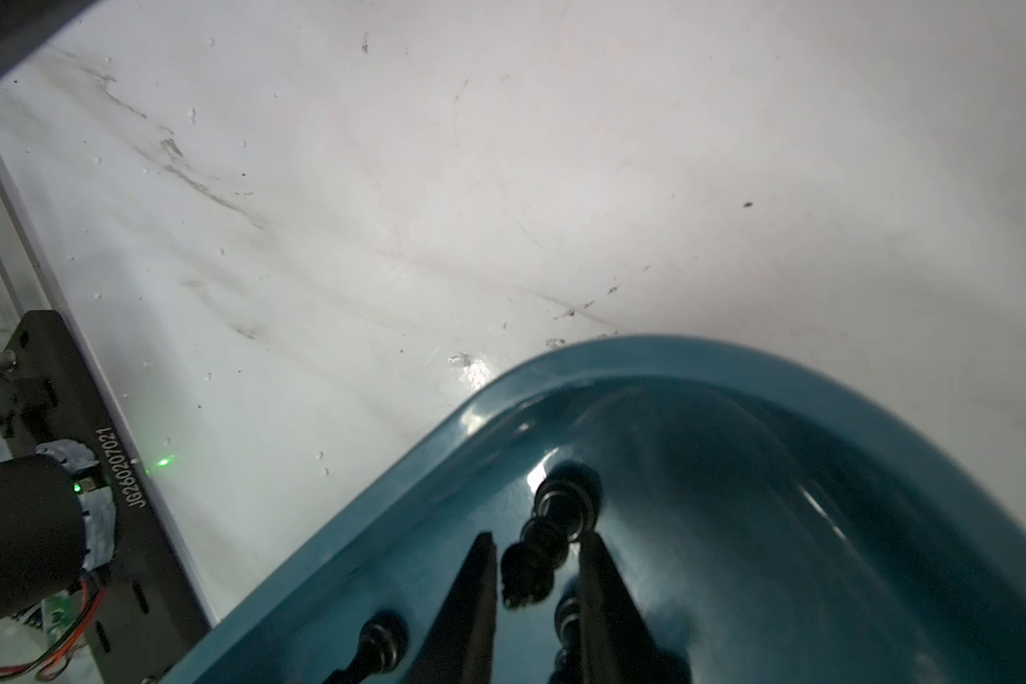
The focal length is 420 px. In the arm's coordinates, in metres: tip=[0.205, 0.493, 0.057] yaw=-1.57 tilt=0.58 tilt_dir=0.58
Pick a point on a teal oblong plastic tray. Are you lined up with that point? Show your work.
Teal oblong plastic tray: at (663, 356)
Spot straight below the gripper: (532, 550)
Error right in the picture ≈ 0.030 m
Error up in the picture ≈ 0.045 m
Picture right, in the arm's axes = (cos(yaw), sin(yaw)) = (cos(-1.57), sin(-1.57)) = (0.001, -1.000)
Picture up, in the arm's axes = (-sin(yaw), cos(yaw)) = (1.000, 0.001)
Move = error right × picture right + error up × picture up = 0.030 × (0.001, -1.000) + 0.045 × (1.000, 0.001) = (0.045, -0.030) m
Goal = tip + move = (0.205, 0.493) + (0.045, -0.030) = (0.250, 0.463) m
Distance to move = √(0.045² + (-0.030)²) = 0.054 m
Lined up (within 0.02 m)? 0.054 ≥ 0.02, so no
